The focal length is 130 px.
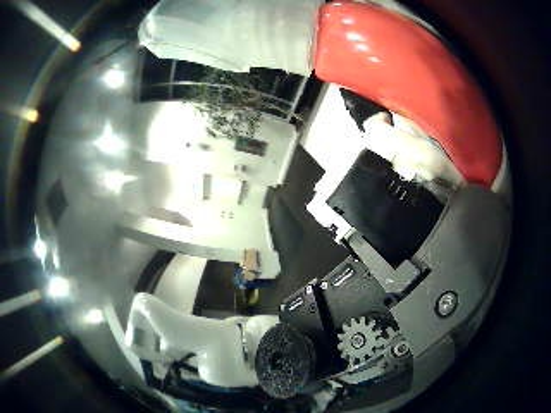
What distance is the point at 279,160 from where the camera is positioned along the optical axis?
3.152 metres

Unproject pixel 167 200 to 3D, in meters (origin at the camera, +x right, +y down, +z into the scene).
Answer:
(-3.302, -0.093, 3.398)

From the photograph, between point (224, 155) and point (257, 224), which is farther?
point (257, 224)

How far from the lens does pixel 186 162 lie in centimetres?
268.8

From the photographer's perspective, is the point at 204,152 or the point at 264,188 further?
the point at 264,188

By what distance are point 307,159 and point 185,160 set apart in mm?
2754

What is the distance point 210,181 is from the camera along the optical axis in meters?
3.396

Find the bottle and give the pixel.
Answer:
(405, 78)

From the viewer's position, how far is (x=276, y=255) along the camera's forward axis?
2.782m

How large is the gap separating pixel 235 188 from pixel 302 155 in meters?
2.074

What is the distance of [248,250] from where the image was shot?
8.587 feet

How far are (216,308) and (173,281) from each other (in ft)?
5.316

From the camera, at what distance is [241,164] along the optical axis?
302.2 centimetres

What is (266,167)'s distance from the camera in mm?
3189

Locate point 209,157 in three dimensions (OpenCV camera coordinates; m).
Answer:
(-1.488, -1.068, 2.755)

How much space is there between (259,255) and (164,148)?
3.300 metres

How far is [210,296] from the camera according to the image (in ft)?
11.219
